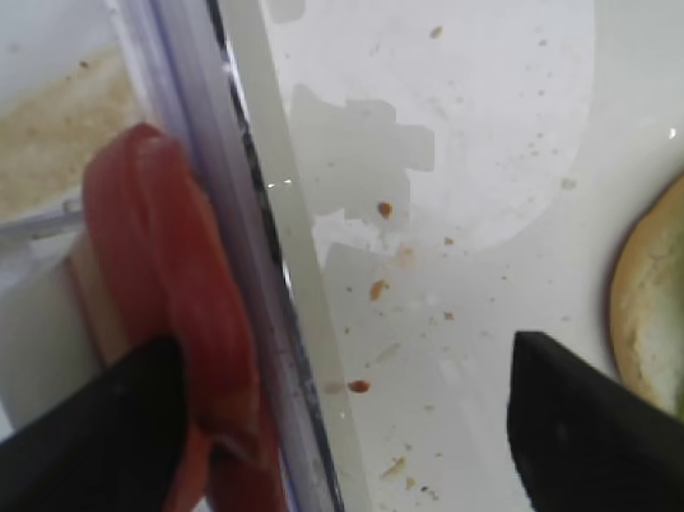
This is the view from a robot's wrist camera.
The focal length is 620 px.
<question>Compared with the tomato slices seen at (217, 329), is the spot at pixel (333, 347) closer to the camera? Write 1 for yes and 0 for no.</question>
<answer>0</answer>
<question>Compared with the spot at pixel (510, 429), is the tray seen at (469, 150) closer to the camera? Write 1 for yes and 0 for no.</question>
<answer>0</answer>
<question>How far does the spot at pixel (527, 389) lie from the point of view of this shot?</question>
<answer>11.0 centimeters, roughly.</answer>
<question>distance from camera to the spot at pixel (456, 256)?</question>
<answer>Somewhere near 17.3 centimeters.</answer>
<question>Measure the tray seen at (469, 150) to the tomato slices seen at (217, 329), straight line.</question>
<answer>The distance is about 8.9 centimeters.</answer>
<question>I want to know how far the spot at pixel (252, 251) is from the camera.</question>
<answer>Approximately 16.2 centimeters.</answer>
